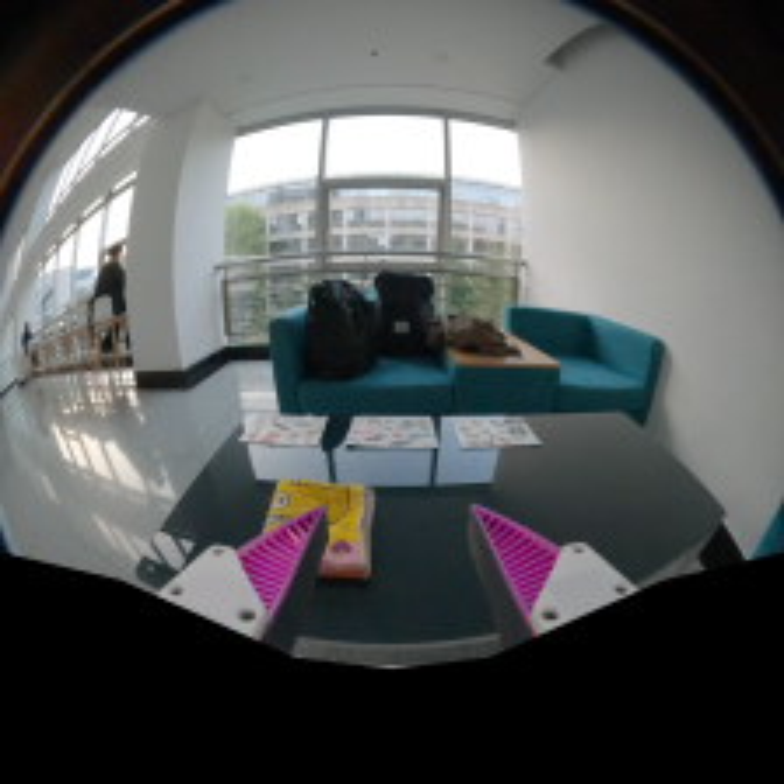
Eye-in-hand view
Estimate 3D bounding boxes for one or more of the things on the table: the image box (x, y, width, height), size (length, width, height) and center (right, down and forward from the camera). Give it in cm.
1. yellow and pink package: [262, 480, 112, 98], [17.8, 15.7, 4.2], [-12.0, 20.8, 42.3] cm

